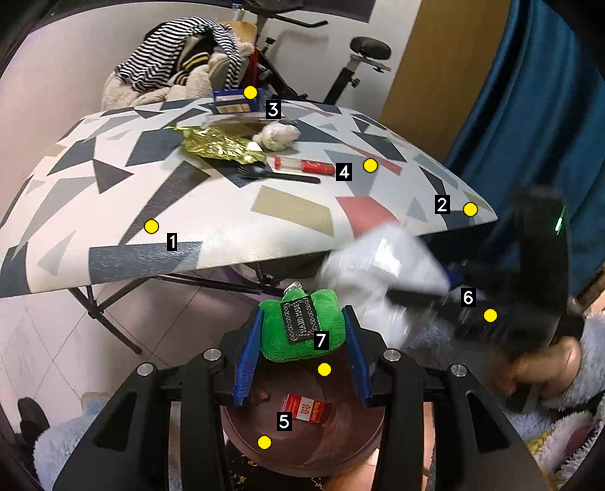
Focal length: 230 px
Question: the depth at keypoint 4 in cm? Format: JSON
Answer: {"value_cm": 36.5}

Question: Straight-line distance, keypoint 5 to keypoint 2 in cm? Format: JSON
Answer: {"value_cm": 64.3}

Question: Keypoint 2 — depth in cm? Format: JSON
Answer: {"value_cm": 36.9}

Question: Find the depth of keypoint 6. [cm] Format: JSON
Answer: {"value_cm": 10.0}

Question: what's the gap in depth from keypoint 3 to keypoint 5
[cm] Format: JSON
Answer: {"value_cm": 7.9}

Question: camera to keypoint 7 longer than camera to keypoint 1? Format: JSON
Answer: {"value": true}

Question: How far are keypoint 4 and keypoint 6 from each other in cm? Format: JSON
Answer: {"value_cm": 32.3}

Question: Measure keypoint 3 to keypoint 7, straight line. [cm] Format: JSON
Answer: {"value_cm": 53.7}

